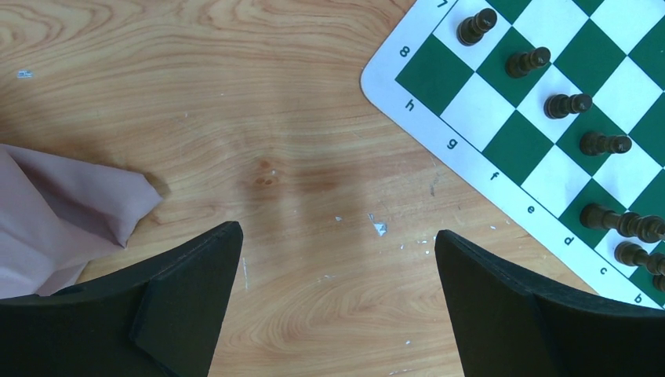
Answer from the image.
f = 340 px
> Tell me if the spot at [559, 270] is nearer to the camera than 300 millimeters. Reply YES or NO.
YES
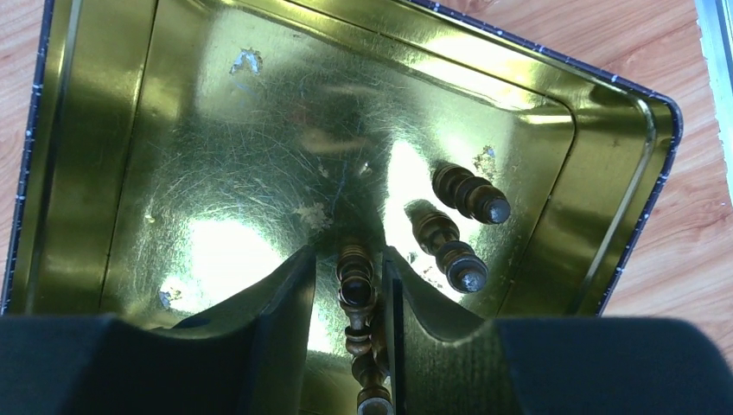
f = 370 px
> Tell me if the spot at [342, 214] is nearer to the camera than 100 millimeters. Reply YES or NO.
NO
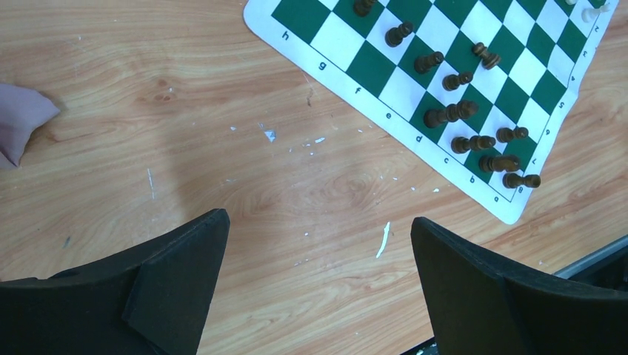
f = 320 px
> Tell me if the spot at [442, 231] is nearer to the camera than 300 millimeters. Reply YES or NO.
YES
